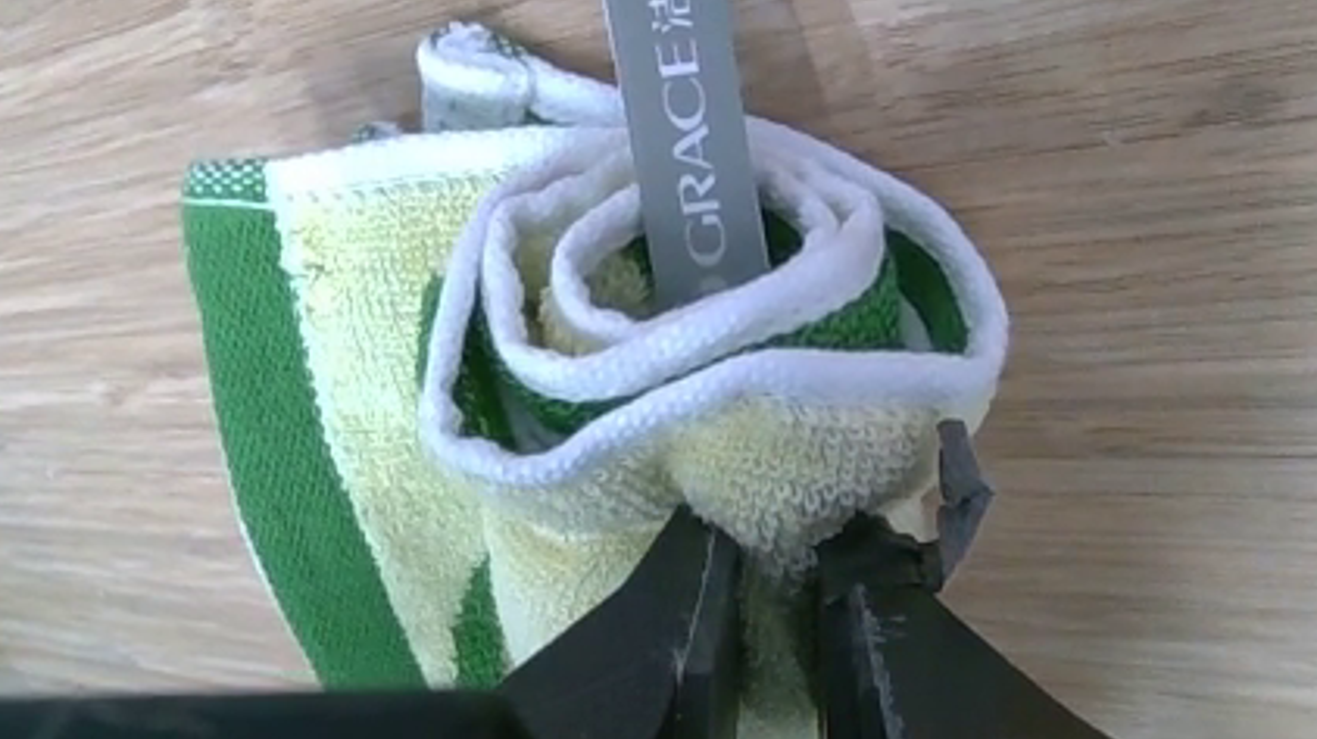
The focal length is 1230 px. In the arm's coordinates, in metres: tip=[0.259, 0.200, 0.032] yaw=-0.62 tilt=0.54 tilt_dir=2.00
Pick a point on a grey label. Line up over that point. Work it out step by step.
Grey label: pixel (663, 32)
Going straight down, the gripper lands at: (855, 427)
Gap right in the image ≈ -0.016 m
Gap up in the image ≈ 0.056 m
Image right, in the arm's axes = (cos(yaw), sin(yaw)) = (cos(-0.62), sin(-0.62)) = (0.814, -0.581)
Image up, in the arm's axes = (-sin(yaw), cos(yaw)) = (0.581, 0.814)
Move = gap right × image right + gap up × image up = -0.016 × (0.814, -0.581) + 0.056 × (0.581, 0.814) = (0.020, 0.055) m
Goal = tip + move = (0.259, 0.200) + (0.020, 0.055) = (0.279, 0.255) m
Length of the move = √(0.020² + 0.055²) = 0.059 m
Already lined up (within 0.02 m)? 0.059 ≥ 0.02, so no
